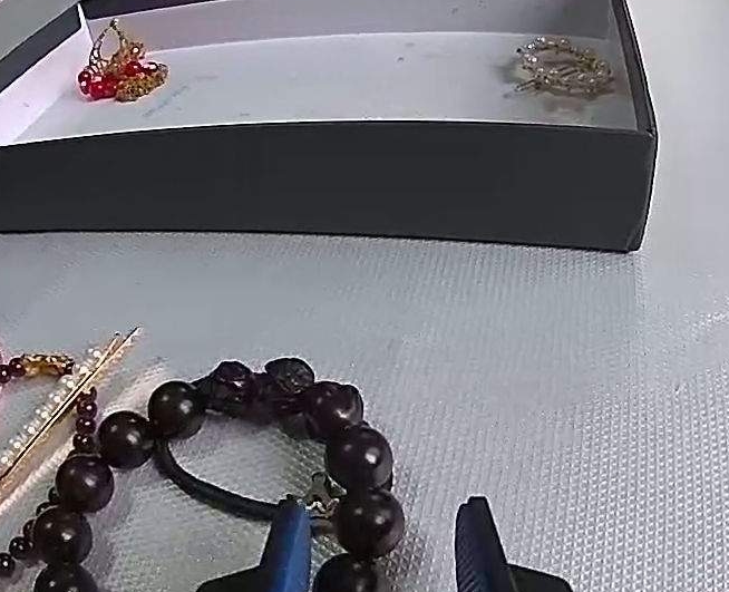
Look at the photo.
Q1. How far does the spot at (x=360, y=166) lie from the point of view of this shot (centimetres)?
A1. 19.2 centimeters

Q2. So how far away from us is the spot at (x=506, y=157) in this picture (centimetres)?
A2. 17.8 centimeters

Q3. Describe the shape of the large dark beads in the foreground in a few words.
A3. Mostly round, like balls

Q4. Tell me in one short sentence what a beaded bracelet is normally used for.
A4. It is worn around the wrist as jewellery.

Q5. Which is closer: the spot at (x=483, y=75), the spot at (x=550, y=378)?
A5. the spot at (x=550, y=378)

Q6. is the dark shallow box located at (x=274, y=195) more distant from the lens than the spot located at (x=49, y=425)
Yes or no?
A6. yes

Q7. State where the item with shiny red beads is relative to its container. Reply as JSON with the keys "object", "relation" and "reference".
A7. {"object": "gold-coloured item with red beads", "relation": "in", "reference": "shallow dark box with a white interior"}

